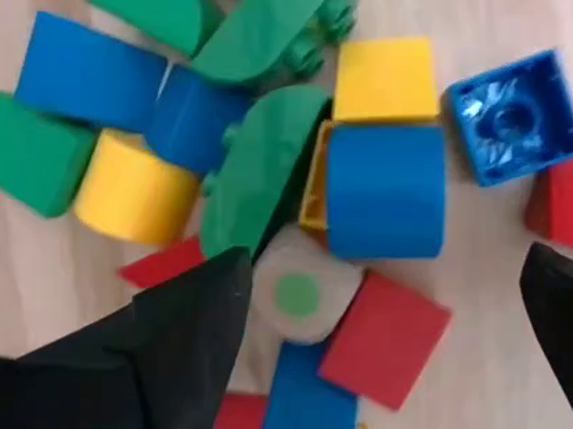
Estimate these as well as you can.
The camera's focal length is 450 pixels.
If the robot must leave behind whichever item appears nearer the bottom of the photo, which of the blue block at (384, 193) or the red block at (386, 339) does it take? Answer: The blue block
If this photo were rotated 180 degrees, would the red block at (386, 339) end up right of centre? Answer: No
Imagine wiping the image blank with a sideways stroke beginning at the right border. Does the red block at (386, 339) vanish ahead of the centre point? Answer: Yes
